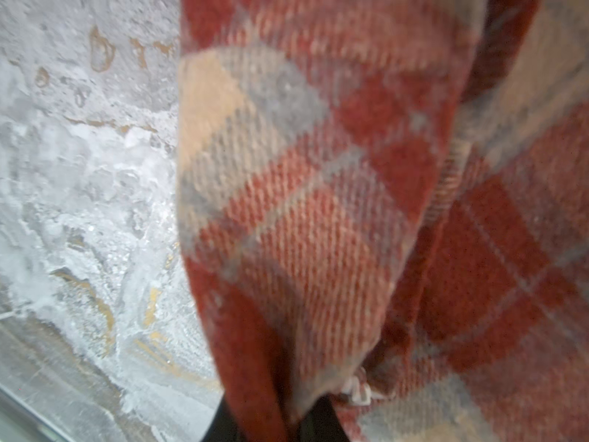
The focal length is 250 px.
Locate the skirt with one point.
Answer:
(318, 229)

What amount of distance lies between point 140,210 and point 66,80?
64mm

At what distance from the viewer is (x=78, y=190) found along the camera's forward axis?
0.116 meters

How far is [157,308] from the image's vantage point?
12.5 cm

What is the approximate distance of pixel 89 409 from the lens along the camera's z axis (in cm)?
14.4

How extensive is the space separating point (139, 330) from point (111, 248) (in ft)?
0.144

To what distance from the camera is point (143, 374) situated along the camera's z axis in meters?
0.134

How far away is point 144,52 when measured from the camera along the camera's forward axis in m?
0.100

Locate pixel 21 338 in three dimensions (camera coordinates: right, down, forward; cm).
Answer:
(-16.5, 6.6, 13.9)

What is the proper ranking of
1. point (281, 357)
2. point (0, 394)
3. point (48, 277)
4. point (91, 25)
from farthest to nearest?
point (0, 394)
point (48, 277)
point (91, 25)
point (281, 357)

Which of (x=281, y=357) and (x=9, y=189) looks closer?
(x=281, y=357)

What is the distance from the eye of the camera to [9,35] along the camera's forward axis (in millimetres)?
104

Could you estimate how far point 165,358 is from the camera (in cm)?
13.0

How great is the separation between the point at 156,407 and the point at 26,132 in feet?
0.500

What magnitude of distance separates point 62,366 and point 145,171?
5.01 inches

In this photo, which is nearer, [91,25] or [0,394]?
[91,25]

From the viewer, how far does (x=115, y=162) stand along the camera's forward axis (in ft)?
0.365

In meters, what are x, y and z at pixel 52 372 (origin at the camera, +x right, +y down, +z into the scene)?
(-0.147, 0.086, 0.141)
